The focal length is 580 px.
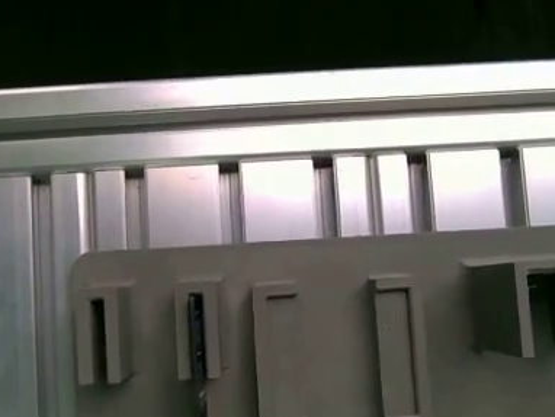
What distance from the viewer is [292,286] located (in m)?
0.221

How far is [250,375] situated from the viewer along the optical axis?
0.735 ft

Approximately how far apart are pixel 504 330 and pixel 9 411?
0.194 meters

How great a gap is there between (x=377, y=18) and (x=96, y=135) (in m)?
0.928

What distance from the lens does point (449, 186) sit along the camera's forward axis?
0.247 metres

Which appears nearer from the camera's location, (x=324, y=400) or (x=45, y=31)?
(x=324, y=400)

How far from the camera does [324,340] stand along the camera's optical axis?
0.747ft

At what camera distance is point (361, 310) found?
0.230 meters

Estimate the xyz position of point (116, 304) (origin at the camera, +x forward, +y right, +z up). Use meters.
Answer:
(0.203, -0.058, -0.035)

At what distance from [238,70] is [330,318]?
87.7cm

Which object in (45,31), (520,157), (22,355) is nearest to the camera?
(22,355)

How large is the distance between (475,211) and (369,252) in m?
0.050

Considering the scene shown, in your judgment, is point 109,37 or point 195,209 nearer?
point 195,209

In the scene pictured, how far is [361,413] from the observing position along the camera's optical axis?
225 millimetres

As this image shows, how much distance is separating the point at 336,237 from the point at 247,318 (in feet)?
0.158

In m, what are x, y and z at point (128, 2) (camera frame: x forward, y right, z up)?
(1.045, -0.268, 0.370)

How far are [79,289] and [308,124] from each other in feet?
0.376

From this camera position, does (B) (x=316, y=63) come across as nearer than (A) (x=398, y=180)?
No

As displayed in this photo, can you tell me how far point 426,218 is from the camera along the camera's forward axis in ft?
0.809

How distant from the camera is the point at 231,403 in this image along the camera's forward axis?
22.2cm

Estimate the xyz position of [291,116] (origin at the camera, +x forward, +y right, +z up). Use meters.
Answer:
(0.250, 0.006, 0.039)

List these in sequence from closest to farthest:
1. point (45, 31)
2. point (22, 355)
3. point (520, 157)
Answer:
point (22, 355)
point (520, 157)
point (45, 31)

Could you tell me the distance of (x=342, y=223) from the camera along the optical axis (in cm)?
24.1
